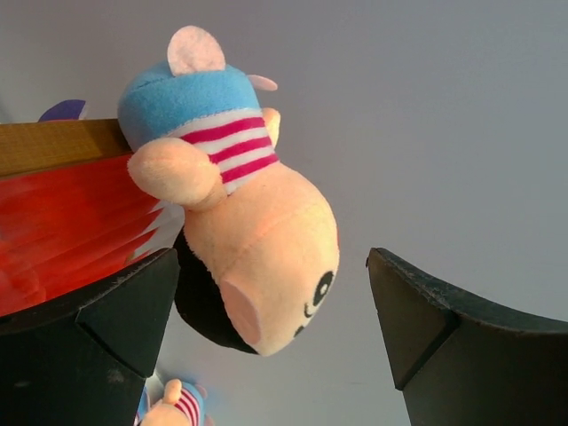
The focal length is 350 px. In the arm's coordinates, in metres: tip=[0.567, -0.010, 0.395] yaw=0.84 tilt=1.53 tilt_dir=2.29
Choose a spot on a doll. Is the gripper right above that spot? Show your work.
Doll: at (240, 222)
Where the gripper would land: (247, 259)
Offset right in the picture ≈ -0.001 m
Offset up in the picture ≈ 0.019 m
Picture right, in the arm's axes = (cos(yaw), sin(yaw)) = (cos(0.84), sin(0.84)) = (0.667, 0.745)
Picture up, in the arm's axes = (-sin(yaw), cos(yaw)) = (-0.745, 0.667)
Move = offset right · picture right + offset up · picture up = -0.001 · (0.667, 0.745) + 0.019 · (-0.745, 0.667) = (-0.015, 0.012) m
Target = tip + move = (0.567, -0.010) + (-0.015, 0.012) = (0.552, 0.002) m
Length of the move = √((-0.015)² + 0.012²) = 0.019 m
Lined up (within 0.02 m)? 0.019 < 0.02, so yes
